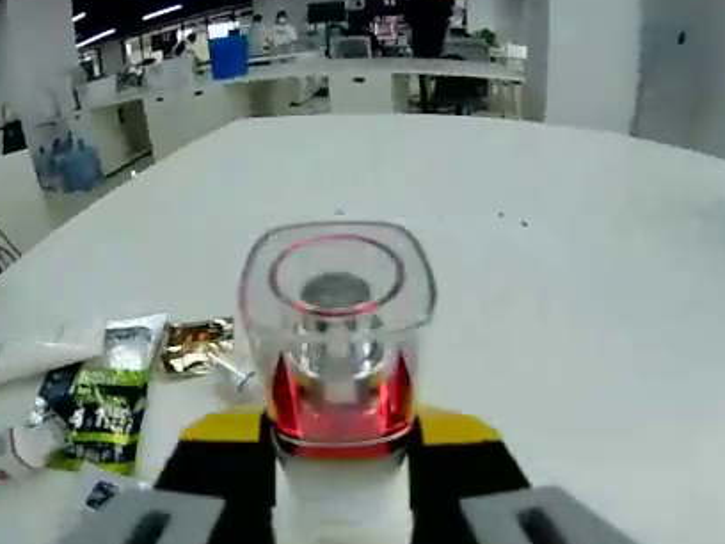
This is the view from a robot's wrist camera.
<question>I'd like the distance from the camera to the spot at pixel [397, 64].
A. 92.1 in
B. 152.6 in</question>
<answer>A</answer>
<question>What's the z-distance of the spot at pixel [560, 111] from the camera?
A. 82.6 in
B. 151.2 in
C. 276.9 in</question>
<answer>A</answer>
<question>Where along the depth axis is the spot at pixel [562, 429], counting from the camera?
A. 1.8 in
B. 7.9 in
C. 3.7 in</question>
<answer>B</answer>
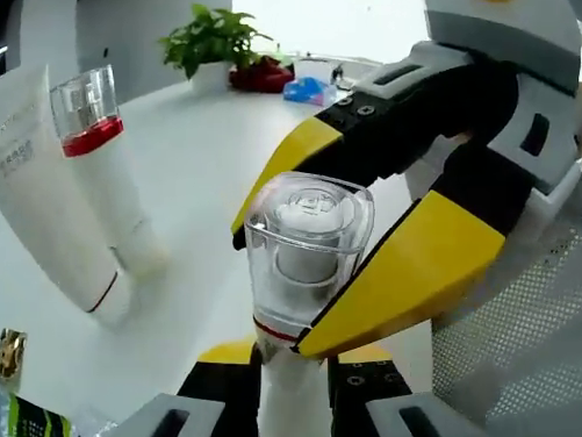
<question>I'd like the distance from the camera to the spot at pixel [209, 109].
A. 44.3 in
B. 23.7 in
C. 82.9 in</question>
<answer>B</answer>
<question>What's the z-distance of the spot at pixel [327, 57] from the camera?
A. 16.5 in
B. 33.6 in
C. 68.8 in</question>
<answer>C</answer>
<question>Where along the depth axis is the spot at pixel [281, 280], counting from the camera?
A. 2.4 in
B. 1.2 in
C. 3.4 in
D. 1.7 in</question>
<answer>A</answer>
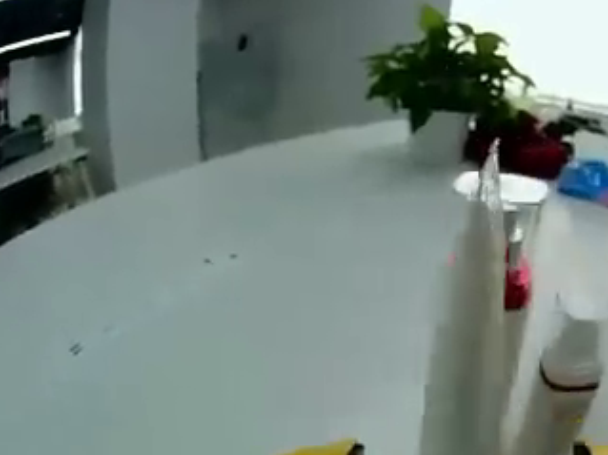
<question>I'd like the distance from the camera to the spot at pixel [544, 73].
A. 70.2 in
B. 40.7 in</question>
<answer>A</answer>
<question>What's the z-distance of the spot at pixel [140, 292] from the camera?
A. 17.5 in
B. 26.2 in</question>
<answer>A</answer>
<question>Where along the depth axis is the spot at pixel [345, 166], counting from the camera?
A. 35.8 in
B. 77.8 in</question>
<answer>A</answer>
